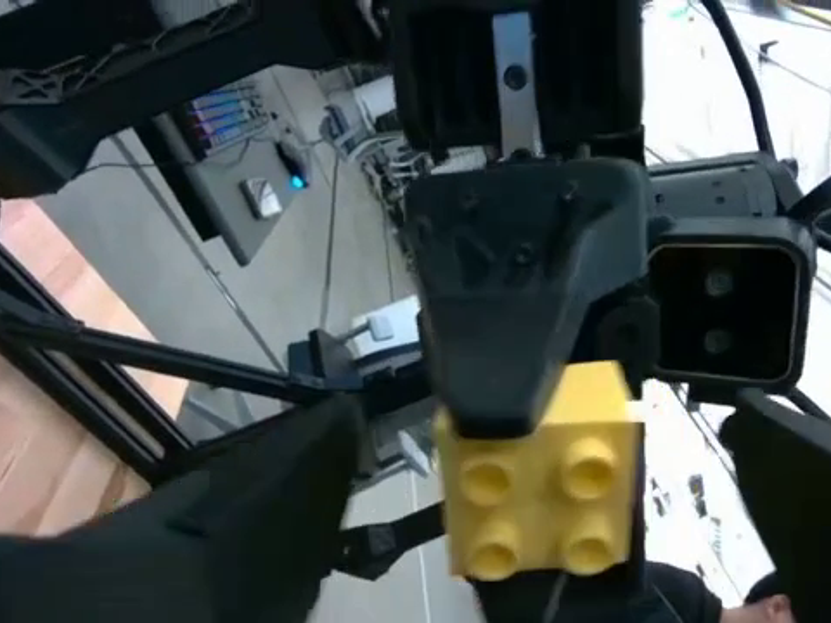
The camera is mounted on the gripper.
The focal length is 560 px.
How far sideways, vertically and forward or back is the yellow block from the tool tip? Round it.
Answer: The fingertips need to go 0 cm to the left, 0 cm down and 2 cm back.
